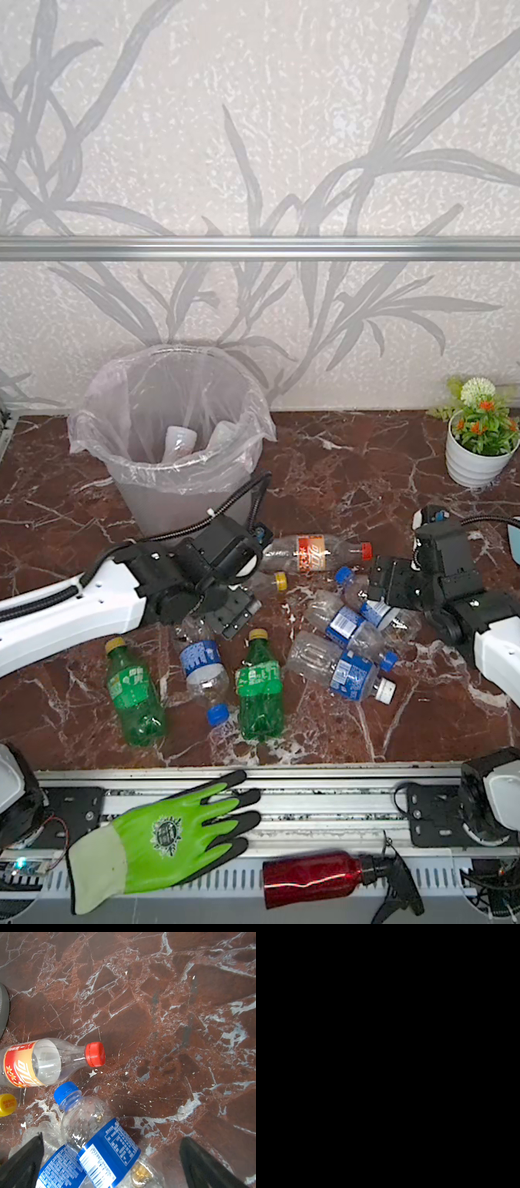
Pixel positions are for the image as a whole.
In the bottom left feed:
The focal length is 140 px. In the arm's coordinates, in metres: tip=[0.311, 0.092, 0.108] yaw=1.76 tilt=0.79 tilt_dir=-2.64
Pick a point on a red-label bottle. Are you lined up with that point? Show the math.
Red-label bottle: at (25, 1064)
Where the gripper would land if it went straight down: (131, 1124)
Error right in the picture ≈ -0.119 m
Error up in the picture ≈ 0.069 m
Picture right, in the arm's axes = (cos(yaw), sin(yaw)) = (cos(1.76), sin(1.76)) = (-0.188, 0.982)
Picture up, in the arm's axes = (-sin(yaw), cos(yaw)) = (-0.982, -0.188)
Move = error right · picture right + error up · picture up = -0.119 · (-0.188, 0.982) + 0.069 · (-0.982, -0.188) = (-0.045, -0.130) m
Goal = tip + move = (0.311, 0.092) + (-0.045, -0.130) = (0.266, -0.038) m
Distance to move = √((-0.045)² + (-0.130)²) = 0.138 m
Lined up (within 0.02 m)? 0.138 ≥ 0.02, so no
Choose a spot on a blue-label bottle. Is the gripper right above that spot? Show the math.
Blue-label bottle: at (104, 1149)
Where the gripper would land if it went straight down: (131, 1124)
Error right in the picture ≈ -0.017 m
Error up in the picture ≈ -0.014 m
Picture right, in the arm's axes = (cos(yaw), sin(yaw)) = (cos(1.76), sin(1.76)) = (-0.188, 0.982)
Picture up, in the arm's axes = (-sin(yaw), cos(yaw)) = (-0.982, -0.188)
Move = error right · picture right + error up · picture up = -0.017 · (-0.188, 0.982) + (-0.014) · (-0.982, -0.188) = (0.017, -0.014) m
Goal = tip + move = (0.311, 0.092) + (0.017, -0.014) = (0.328, 0.078) m
Distance to move = √(0.017² + (-0.014)²) = 0.022 m
Lined up (within 0.02 m)? 0.022 ≥ 0.02, so no
